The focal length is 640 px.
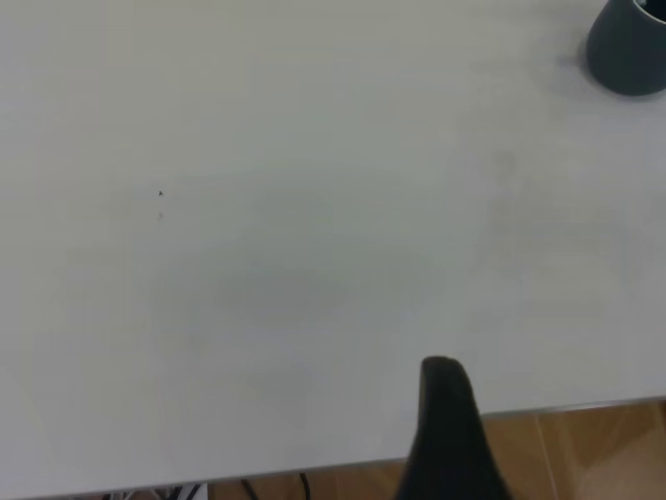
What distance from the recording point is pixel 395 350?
19.34 inches

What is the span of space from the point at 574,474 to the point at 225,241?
958mm

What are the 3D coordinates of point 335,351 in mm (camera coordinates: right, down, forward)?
(-3, 72, 489)

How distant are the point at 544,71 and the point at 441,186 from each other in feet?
0.548

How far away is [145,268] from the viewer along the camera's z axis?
512mm

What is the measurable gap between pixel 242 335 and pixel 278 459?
0.315 feet

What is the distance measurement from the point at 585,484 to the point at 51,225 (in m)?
1.063

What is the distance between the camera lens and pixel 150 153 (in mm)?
556

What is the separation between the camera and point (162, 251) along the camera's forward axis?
1.700 ft

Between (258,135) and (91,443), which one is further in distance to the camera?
(258,135)

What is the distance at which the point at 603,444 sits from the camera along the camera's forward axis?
1.226 metres

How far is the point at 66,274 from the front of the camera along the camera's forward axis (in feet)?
1.663

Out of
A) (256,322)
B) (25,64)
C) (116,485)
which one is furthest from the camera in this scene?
(25,64)

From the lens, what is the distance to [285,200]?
542 mm

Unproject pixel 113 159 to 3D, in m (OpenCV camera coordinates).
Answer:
(-0.194, -0.084, 0.552)

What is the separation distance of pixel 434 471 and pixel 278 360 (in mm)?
404

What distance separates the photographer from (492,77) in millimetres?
604

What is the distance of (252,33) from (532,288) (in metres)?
0.352

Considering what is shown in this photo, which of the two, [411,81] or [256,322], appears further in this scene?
[411,81]

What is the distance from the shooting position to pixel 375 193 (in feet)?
1.797

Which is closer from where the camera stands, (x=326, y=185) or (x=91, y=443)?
(x=91, y=443)

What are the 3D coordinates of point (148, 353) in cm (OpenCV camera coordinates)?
(-14.5, 7.2, 48.3)

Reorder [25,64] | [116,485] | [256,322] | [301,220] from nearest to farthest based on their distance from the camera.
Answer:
[116,485] → [256,322] → [301,220] → [25,64]
